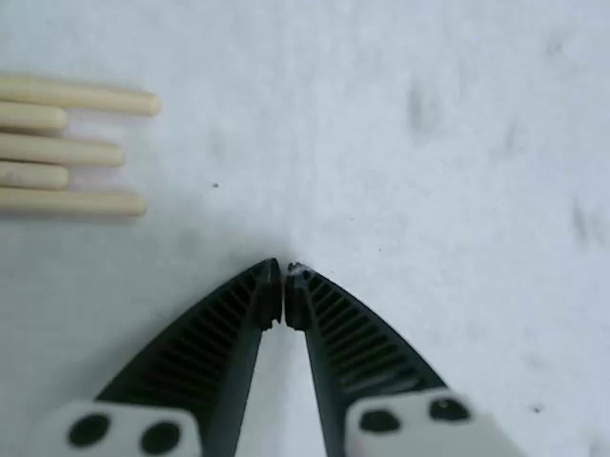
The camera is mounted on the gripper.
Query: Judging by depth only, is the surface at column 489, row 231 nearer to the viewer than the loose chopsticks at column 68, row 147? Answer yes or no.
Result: no
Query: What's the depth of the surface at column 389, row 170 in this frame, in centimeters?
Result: approx. 16.1 centimeters
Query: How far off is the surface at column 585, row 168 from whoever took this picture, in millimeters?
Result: approx. 192 millimeters
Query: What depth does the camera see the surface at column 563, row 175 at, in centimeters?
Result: approx. 18.9 centimeters
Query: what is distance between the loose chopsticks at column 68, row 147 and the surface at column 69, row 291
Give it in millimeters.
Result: approx. 44 millimeters
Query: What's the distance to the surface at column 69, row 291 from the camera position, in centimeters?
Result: approx. 13.0 centimeters
